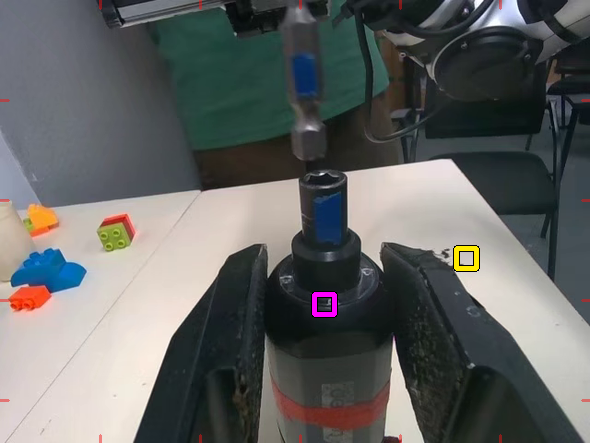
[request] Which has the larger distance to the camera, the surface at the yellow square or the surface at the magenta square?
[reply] The surface at the yellow square
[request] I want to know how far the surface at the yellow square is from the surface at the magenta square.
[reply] 30.4 centimetres
